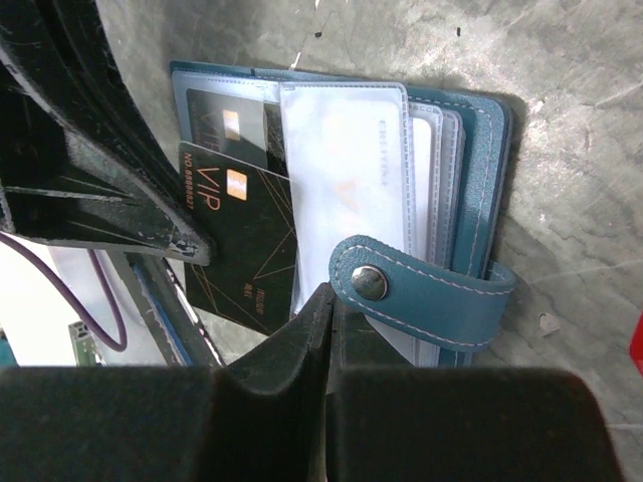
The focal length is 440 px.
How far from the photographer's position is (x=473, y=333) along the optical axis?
100 mm

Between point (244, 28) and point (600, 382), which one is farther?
point (244, 28)

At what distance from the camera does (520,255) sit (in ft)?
0.353

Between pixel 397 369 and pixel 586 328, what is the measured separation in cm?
8.9

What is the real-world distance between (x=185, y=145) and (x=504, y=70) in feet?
0.399

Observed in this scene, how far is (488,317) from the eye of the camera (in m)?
0.099

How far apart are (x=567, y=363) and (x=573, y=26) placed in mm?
79

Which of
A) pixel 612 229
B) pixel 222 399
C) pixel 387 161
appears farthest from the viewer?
pixel 387 161

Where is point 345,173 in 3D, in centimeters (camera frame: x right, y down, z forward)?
(0.7, -2.0, 13.0)

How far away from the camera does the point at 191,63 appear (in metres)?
0.178

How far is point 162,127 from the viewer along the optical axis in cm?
26.3

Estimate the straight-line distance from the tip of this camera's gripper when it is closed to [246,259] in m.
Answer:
0.051

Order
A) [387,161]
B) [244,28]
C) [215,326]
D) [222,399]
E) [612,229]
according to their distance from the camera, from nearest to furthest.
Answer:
1. [222,399]
2. [612,229]
3. [387,161]
4. [244,28]
5. [215,326]

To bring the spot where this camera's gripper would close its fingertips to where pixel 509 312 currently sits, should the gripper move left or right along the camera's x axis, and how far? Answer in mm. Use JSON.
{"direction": "right", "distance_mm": 46}

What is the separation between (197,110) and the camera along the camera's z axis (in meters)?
0.182

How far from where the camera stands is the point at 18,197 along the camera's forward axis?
0.180m

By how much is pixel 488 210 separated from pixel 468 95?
28 millimetres

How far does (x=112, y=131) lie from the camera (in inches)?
6.75

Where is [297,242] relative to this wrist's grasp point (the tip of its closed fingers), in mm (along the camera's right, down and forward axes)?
(-14, -17, 13)

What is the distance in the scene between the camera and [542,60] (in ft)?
0.295

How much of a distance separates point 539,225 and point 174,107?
0.668 feet

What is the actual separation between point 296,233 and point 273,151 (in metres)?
0.031

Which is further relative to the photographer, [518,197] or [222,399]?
[518,197]

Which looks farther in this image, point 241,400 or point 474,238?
point 474,238

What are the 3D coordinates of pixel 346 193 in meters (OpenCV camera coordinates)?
(0.008, -0.015, 0.133)

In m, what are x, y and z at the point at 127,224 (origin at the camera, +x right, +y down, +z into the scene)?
(-0.081, -0.007, 0.188)

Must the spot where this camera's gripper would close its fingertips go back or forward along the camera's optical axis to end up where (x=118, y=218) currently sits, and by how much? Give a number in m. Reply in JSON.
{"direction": "forward", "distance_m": 0.039}
